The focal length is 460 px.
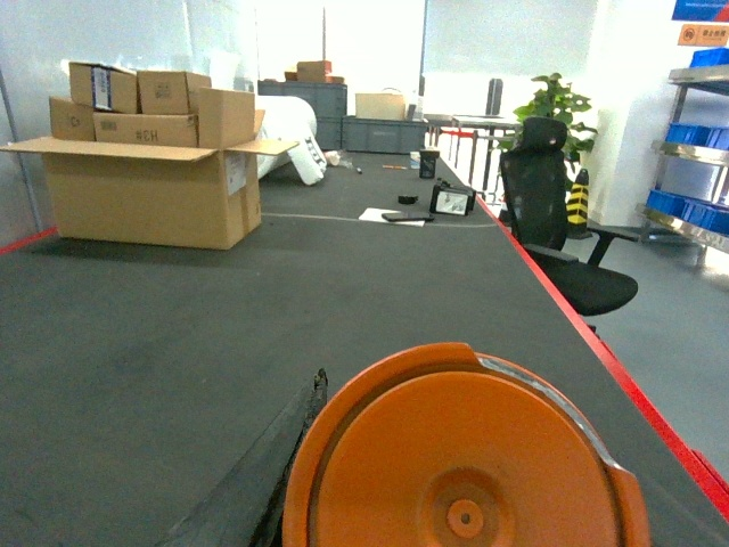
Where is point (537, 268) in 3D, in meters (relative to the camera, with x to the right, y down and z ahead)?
(0.413, -0.039, 1.151)

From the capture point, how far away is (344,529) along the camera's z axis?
6.5 cm

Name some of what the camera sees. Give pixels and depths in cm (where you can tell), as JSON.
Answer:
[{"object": "orange cap", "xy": [456, 457], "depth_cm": 6.5}, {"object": "shelf", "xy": [696, 152]}, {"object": "plant", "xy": [558, 108]}, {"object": "black office chair", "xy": [558, 228]}]

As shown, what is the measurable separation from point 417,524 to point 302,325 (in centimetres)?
77.5

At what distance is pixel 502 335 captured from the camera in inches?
32.65

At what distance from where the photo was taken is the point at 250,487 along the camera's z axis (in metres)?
0.06

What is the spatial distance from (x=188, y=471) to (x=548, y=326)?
66.4 cm

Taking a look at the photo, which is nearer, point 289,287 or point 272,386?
point 272,386

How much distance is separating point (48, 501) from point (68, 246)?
2.863 ft

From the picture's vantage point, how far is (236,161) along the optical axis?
45.31 inches

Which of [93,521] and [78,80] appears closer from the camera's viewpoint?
[93,521]

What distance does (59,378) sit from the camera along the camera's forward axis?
64.3 centimetres

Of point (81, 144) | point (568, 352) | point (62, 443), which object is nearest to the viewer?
point (62, 443)

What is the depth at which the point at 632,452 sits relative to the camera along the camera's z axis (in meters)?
0.56

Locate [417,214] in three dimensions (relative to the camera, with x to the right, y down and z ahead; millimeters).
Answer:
(148, -231, 1530)

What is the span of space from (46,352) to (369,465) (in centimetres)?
81.8

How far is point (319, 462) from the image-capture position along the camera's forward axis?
0.244ft

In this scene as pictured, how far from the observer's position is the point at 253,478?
0.214ft
